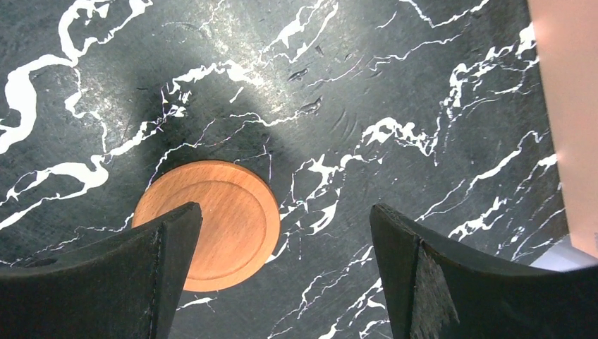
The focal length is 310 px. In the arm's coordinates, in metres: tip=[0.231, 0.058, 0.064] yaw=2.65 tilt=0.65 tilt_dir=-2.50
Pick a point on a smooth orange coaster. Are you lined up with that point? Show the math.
Smooth orange coaster: at (212, 183)
Spot straight below the gripper: (262, 179)
Offset right in the image ≈ -0.030 m
Offset up in the image ≈ 0.001 m
Image right, in the arm's axes = (cos(yaw), sin(yaw)) = (cos(2.65), sin(2.65)) = (-0.882, 0.472)
Image up, in the arm's axes = (-sin(yaw), cos(yaw)) = (-0.472, -0.882)
Move = offset right × image right + offset up × image up = -0.030 × (-0.882, 0.472) + 0.001 × (-0.472, -0.882) = (0.026, -0.015) m
New position = tip + move = (0.231, 0.058) + (0.026, -0.015) = (0.257, 0.043) m
Length of the move = √(0.026² + (-0.015)²) = 0.030 m
Lined up (within 0.02 m)? 0.030 ≥ 0.02, so no
